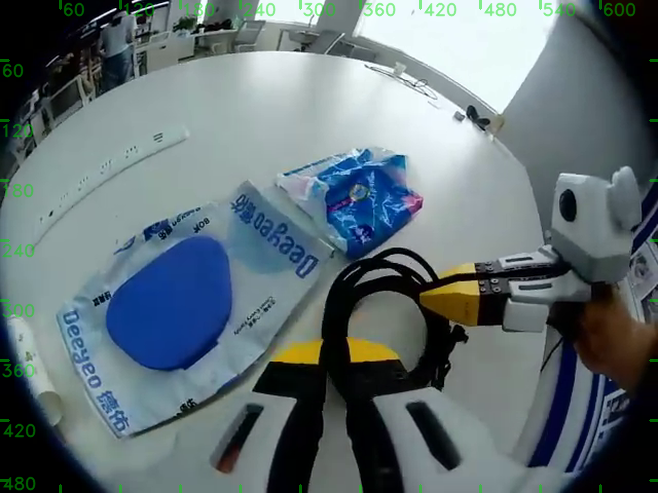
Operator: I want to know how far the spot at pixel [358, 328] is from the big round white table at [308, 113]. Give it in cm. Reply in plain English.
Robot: 31.3 centimetres or so.
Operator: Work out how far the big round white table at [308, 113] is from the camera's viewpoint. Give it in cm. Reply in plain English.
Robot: 29.7 centimetres, roughly.
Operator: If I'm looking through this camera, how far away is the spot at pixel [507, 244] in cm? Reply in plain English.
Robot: About 28.3 centimetres from the camera.
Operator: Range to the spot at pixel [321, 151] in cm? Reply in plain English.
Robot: I'd estimate 24.5 centimetres.
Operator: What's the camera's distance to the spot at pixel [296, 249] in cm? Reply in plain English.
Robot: It's about 13.7 centimetres away.
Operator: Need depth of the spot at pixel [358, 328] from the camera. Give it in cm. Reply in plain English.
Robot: 14.6 centimetres, roughly.
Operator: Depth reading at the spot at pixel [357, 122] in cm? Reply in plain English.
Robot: About 32.4 centimetres.
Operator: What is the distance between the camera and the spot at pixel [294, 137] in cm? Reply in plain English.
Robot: It's 24.8 centimetres away.
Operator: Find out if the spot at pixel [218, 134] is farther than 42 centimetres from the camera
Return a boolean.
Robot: false
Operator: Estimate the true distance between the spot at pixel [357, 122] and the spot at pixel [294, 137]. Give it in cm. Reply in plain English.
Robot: 13.7 centimetres
